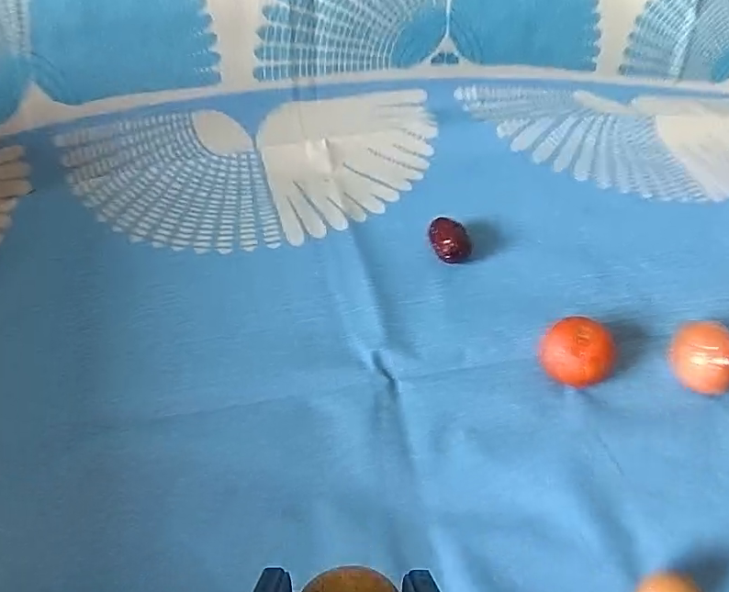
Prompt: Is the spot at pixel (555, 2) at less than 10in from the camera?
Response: no

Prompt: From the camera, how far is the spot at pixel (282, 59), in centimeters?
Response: It's 47.7cm away.

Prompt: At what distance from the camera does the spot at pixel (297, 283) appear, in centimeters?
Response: It's about 39.0cm away.

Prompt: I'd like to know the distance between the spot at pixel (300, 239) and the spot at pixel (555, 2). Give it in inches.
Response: About 11.2in apart.

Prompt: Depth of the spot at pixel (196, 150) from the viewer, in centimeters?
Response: I'd say 48.1cm.

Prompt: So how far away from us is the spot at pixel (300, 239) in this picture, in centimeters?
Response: 41.5cm, roughly.

